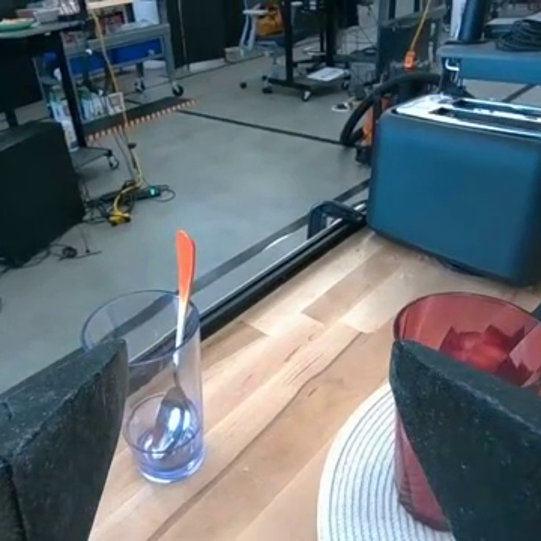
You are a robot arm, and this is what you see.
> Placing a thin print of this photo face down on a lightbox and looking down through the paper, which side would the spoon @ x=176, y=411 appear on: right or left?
right
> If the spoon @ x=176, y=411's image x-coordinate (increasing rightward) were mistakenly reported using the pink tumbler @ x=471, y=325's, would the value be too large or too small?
too large
